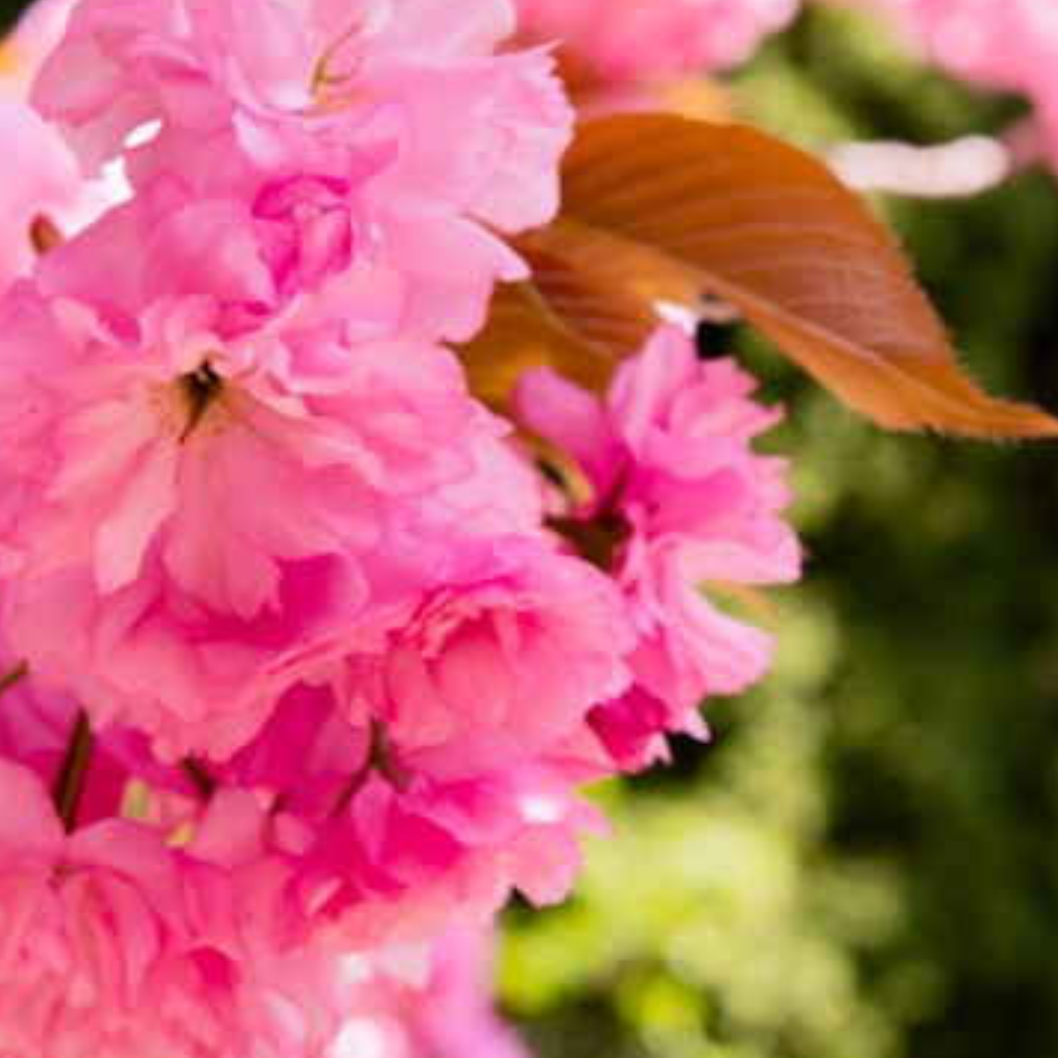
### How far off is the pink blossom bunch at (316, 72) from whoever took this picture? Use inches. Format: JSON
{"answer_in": 11.3}

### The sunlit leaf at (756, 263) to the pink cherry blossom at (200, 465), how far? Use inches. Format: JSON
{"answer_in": 2.8}

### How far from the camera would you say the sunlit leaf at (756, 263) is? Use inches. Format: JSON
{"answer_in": 12.7}

